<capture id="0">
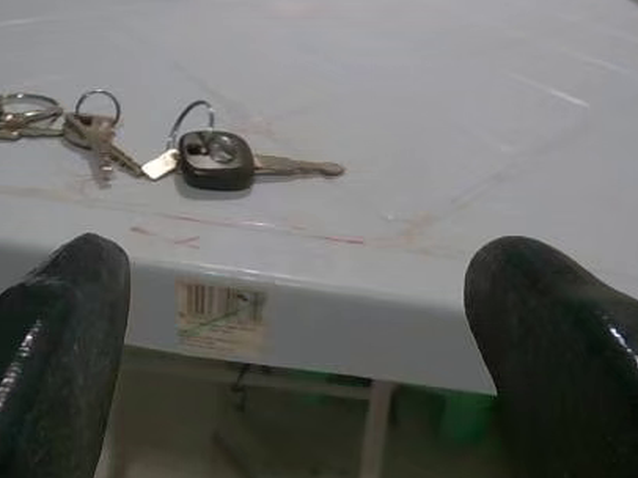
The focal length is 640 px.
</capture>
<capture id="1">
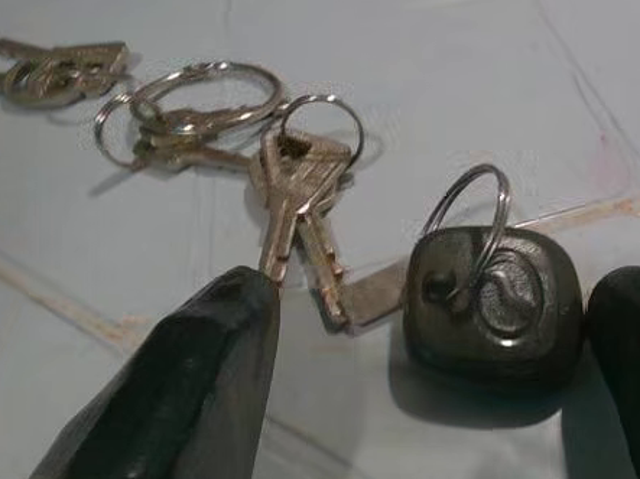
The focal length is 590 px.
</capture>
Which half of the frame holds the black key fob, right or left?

Right.

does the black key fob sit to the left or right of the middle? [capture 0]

Left.

